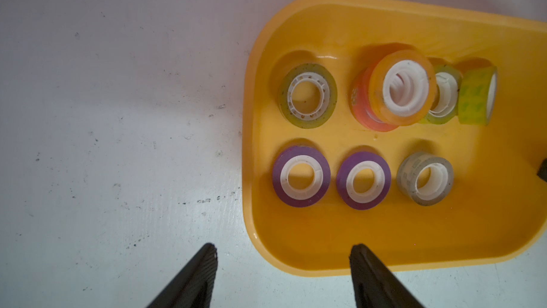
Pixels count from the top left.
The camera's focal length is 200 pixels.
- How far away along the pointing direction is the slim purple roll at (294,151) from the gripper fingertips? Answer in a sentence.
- The forward offset of the slim purple roll at (294,151) from the gripper's fingertips along the gripper's pointing direction is 9.5cm.
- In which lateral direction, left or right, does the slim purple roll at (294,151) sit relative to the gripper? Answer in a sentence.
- To center on the slim purple roll at (294,151), the arm must translate right.
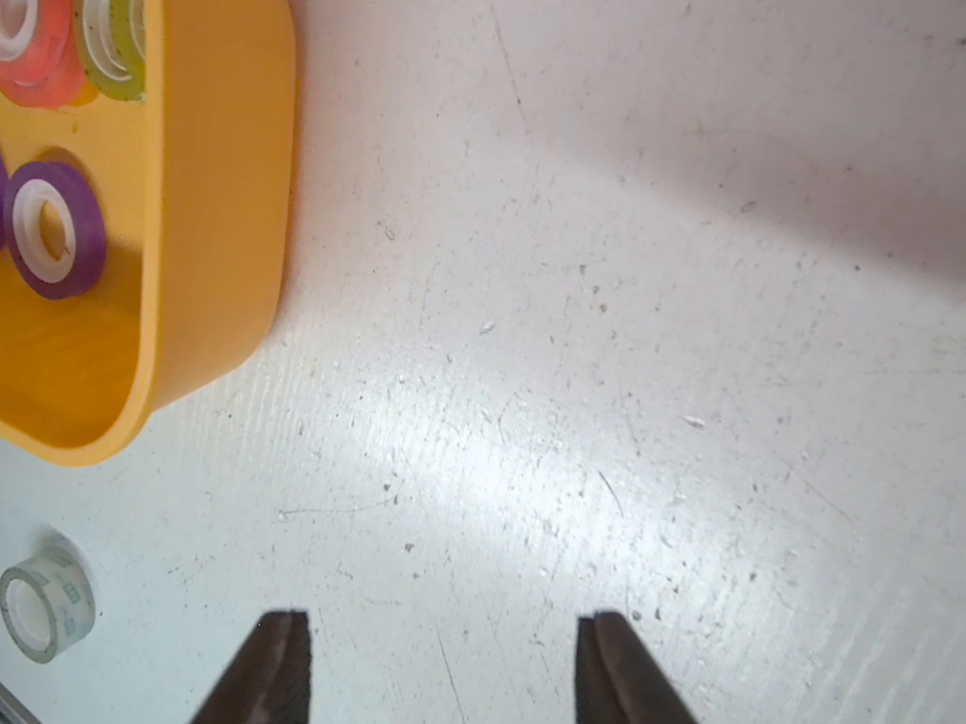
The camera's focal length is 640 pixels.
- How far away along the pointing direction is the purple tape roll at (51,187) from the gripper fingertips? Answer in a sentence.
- The forward offset of the purple tape roll at (51,187) from the gripper's fingertips along the gripper's pointing direction is 18.3cm.
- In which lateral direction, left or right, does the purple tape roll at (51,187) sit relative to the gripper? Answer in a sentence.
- To center on the purple tape roll at (51,187), the arm must translate left.
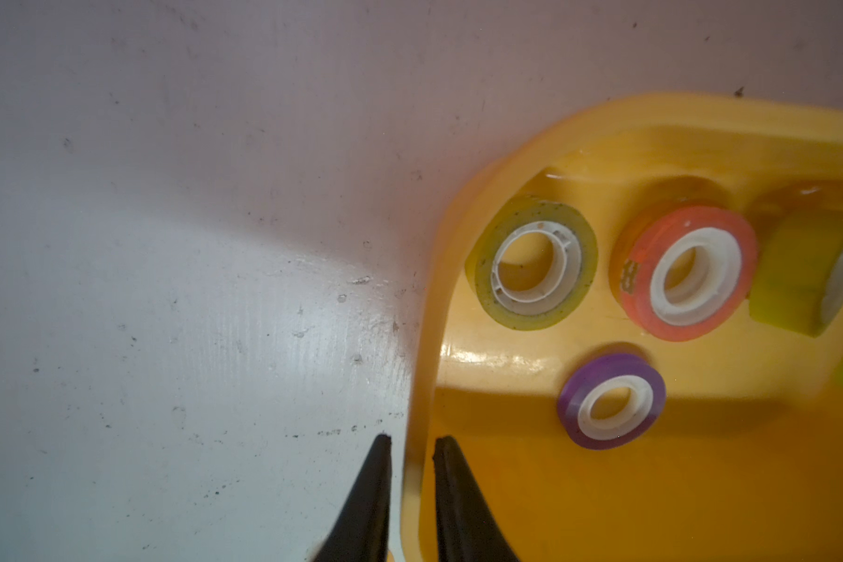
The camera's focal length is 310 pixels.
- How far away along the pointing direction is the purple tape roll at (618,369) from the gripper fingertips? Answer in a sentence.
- The forward offset of the purple tape roll at (618,369) from the gripper's fingertips along the gripper's pointing direction is 5.9cm.
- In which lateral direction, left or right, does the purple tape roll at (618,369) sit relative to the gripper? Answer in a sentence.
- To center on the purple tape roll at (618,369), the arm must translate right.
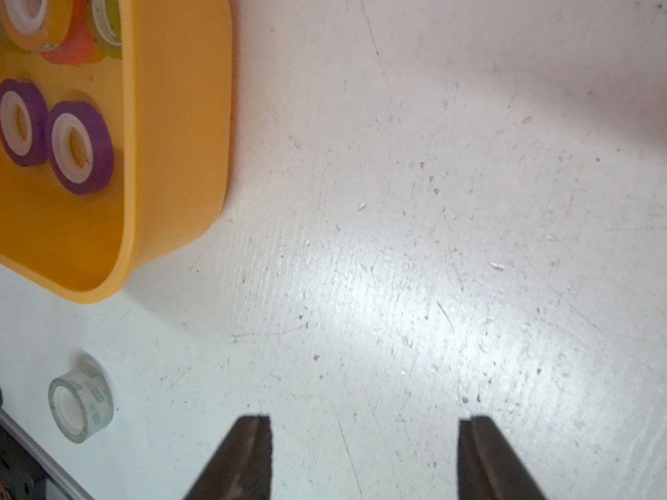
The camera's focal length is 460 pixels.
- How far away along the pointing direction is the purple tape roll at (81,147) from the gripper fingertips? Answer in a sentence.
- The forward offset of the purple tape roll at (81,147) from the gripper's fingertips along the gripper's pointing direction is 19.9cm.
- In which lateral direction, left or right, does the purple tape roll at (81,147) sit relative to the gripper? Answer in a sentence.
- To center on the purple tape roll at (81,147), the arm must translate left.
